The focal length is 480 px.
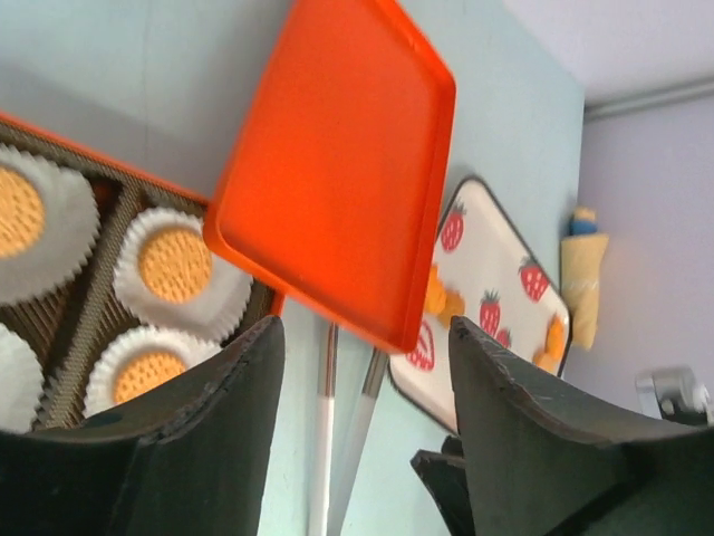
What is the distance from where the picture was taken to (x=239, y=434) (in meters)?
0.105

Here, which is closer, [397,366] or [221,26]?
[221,26]

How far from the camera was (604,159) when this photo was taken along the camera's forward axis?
803mm

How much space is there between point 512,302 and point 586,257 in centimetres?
16.0

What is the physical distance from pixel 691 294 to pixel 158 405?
79.0 centimetres

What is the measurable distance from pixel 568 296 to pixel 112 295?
2.037 ft

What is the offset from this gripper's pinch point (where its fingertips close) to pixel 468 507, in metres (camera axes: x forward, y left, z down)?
(0.146, -0.067, 0.131)

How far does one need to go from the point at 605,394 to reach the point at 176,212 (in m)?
0.709

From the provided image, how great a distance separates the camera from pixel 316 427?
1.359 feet

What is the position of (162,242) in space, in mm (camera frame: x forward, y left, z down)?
(315, 127, -16)

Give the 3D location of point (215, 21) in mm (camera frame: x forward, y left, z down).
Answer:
(352, 103, -180)

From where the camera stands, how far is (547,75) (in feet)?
2.266

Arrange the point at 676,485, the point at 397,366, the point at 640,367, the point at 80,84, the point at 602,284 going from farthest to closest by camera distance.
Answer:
the point at 602,284, the point at 640,367, the point at 397,366, the point at 80,84, the point at 676,485

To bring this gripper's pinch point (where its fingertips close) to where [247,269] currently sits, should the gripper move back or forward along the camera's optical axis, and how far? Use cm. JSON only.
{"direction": "forward", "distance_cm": 16.2}

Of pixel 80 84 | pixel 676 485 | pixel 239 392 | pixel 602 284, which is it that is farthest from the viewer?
pixel 602 284

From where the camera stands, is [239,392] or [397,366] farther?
[397,366]

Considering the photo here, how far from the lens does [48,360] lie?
270mm

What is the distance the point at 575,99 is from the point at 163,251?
0.699 metres

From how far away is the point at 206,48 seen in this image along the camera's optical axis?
347mm

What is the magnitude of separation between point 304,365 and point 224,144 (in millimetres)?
188

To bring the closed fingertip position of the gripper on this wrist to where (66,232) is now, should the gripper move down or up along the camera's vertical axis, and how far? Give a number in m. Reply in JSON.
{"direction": "up", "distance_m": 0.038}

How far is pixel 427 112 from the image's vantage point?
497 millimetres

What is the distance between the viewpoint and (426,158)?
1.596 feet

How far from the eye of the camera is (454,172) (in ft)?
1.789

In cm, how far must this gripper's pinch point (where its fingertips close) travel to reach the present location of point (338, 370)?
29.1

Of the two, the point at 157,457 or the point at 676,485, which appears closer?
the point at 676,485

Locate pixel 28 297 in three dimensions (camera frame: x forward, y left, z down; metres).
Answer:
(0.263, 0.178, 0.016)
